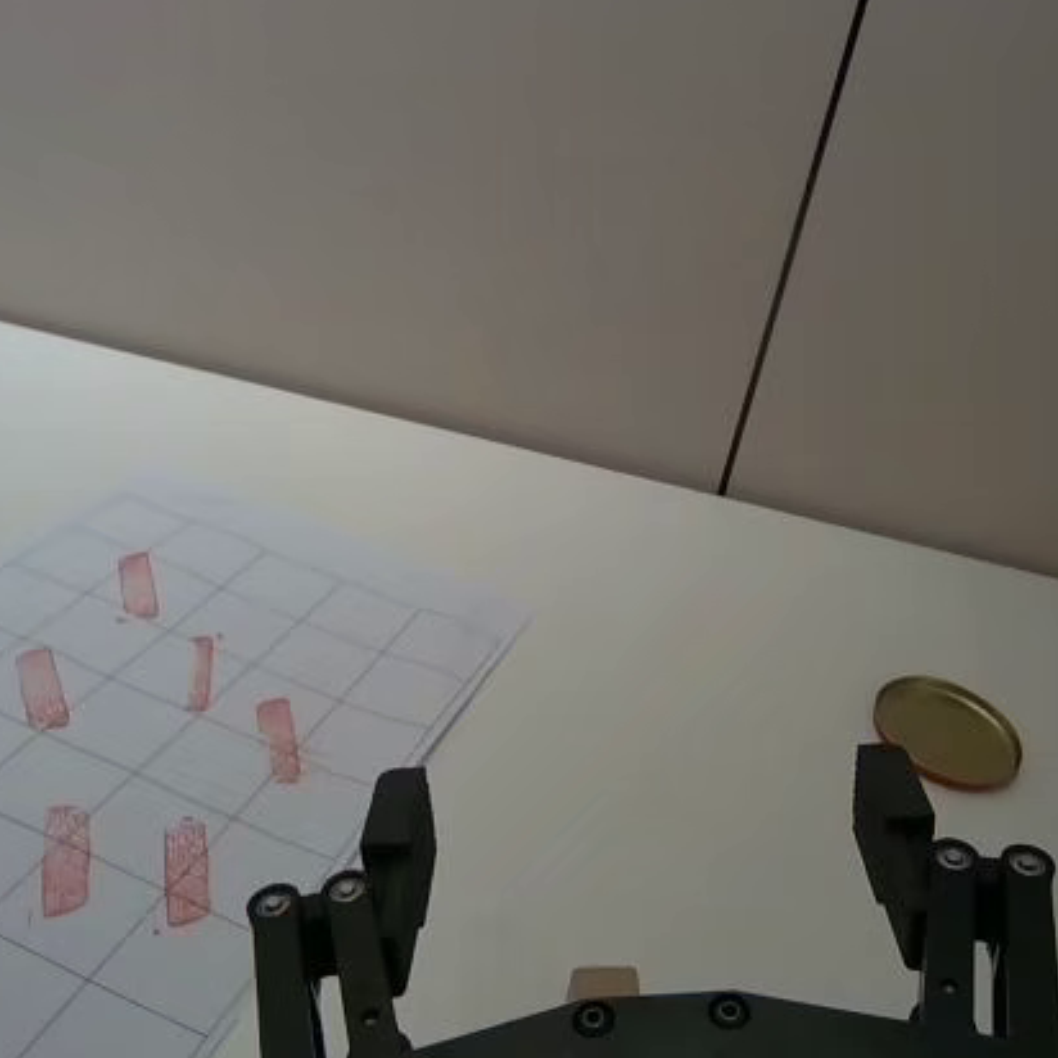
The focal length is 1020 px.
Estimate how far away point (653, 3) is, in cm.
44.7
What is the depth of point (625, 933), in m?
0.327
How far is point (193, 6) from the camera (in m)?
0.473
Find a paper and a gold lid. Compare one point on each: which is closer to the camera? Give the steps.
Paper: at (147, 720), depth ≈ 35.7 cm
Gold lid: at (953, 733), depth ≈ 43.8 cm
Compare the depths: 35.7 < 43.8
Answer: paper
